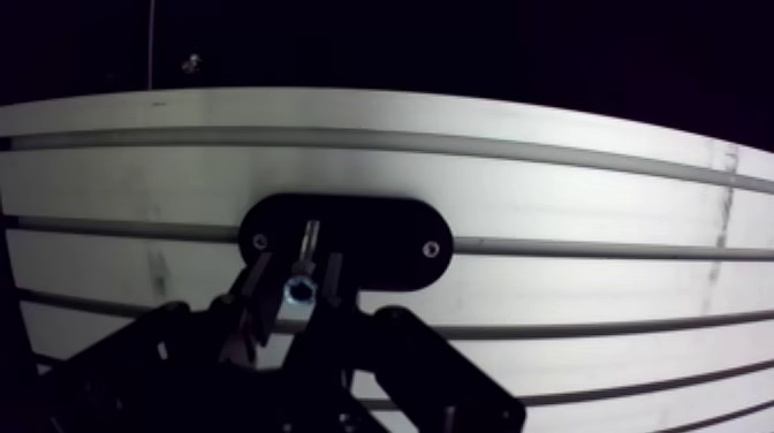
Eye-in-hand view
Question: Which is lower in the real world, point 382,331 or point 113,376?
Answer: Point 382,331.

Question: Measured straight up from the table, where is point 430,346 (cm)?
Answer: 10.8 cm.

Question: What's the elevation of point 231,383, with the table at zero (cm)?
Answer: 13.0 cm.

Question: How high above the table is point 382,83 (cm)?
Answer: 0.0 cm.

